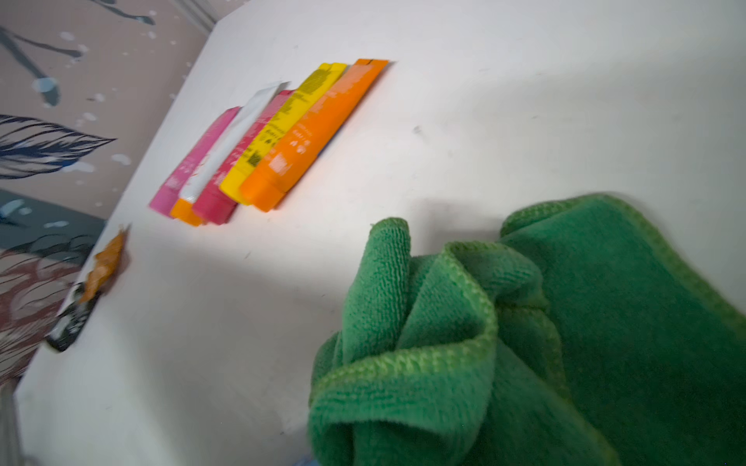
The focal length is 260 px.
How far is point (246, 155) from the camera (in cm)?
20.9
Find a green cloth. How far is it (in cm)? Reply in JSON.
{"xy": [553, 345], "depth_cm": 7.4}
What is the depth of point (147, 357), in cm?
24.2
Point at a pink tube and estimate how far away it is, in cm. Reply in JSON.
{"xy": [167, 196], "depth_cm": 29.4}
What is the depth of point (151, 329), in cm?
25.4
